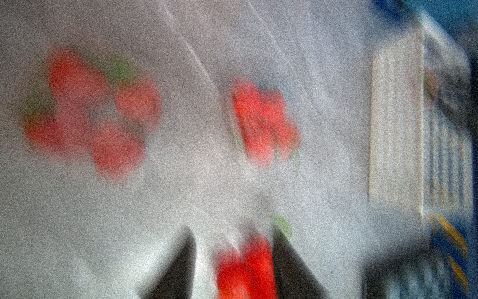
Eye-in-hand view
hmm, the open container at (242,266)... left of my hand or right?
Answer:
Right.
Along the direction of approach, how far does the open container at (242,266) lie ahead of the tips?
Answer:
Roughly 5.8 centimeters.
